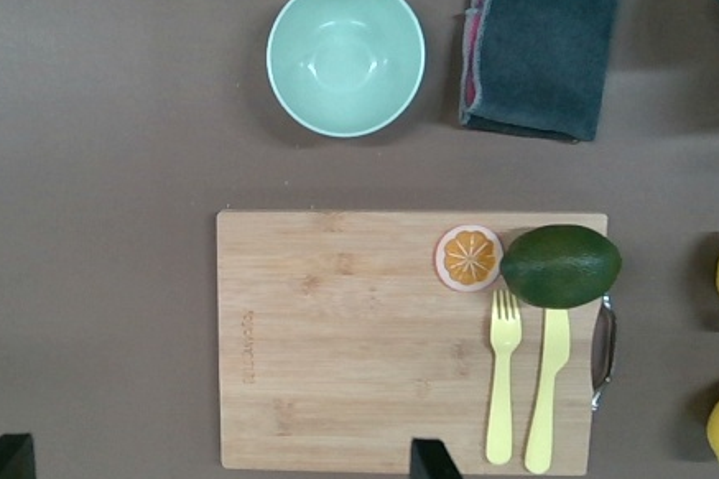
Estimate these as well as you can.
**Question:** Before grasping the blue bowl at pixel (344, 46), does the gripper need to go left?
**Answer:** no

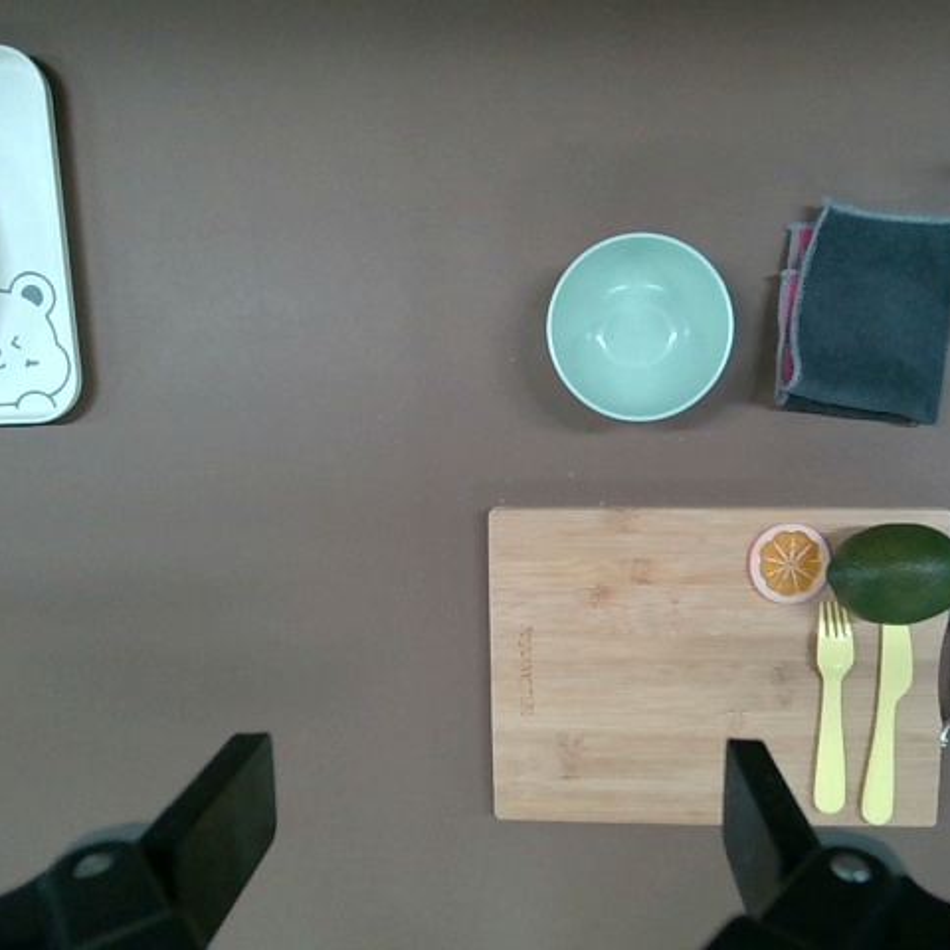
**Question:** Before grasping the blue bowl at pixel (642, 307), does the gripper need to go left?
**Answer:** no

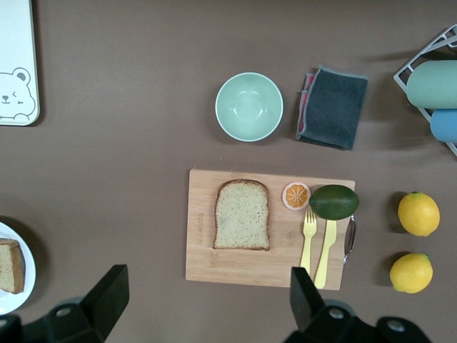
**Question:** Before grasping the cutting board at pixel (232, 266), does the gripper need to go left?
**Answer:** no

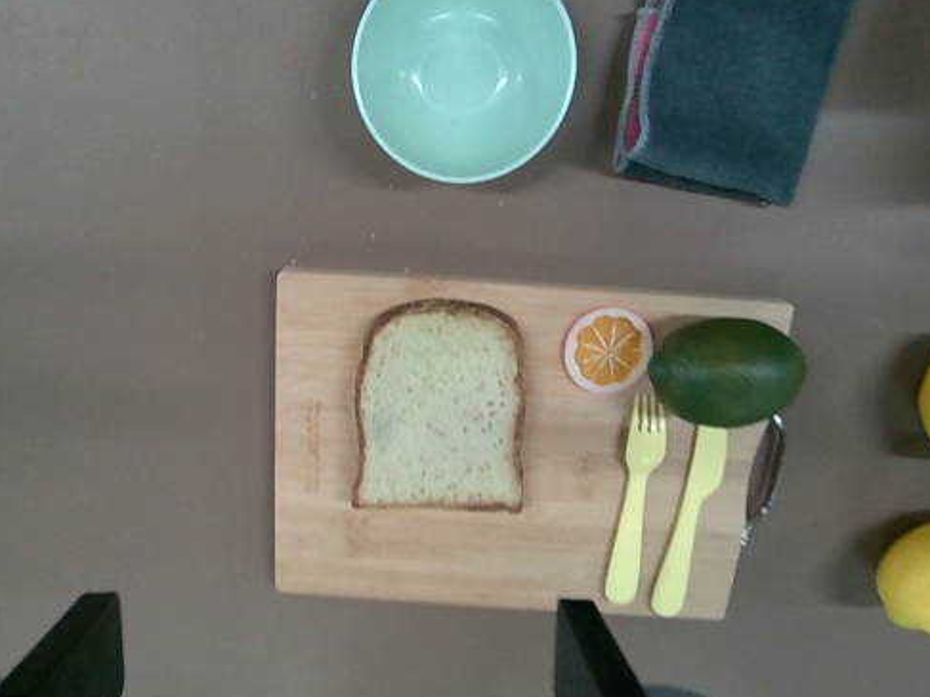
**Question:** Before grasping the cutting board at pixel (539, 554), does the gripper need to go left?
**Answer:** no

